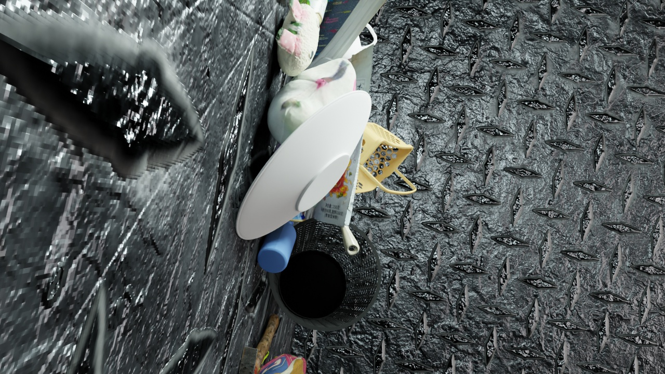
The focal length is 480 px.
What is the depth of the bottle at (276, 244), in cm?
78.7
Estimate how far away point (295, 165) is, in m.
0.560
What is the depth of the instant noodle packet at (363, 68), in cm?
75.1
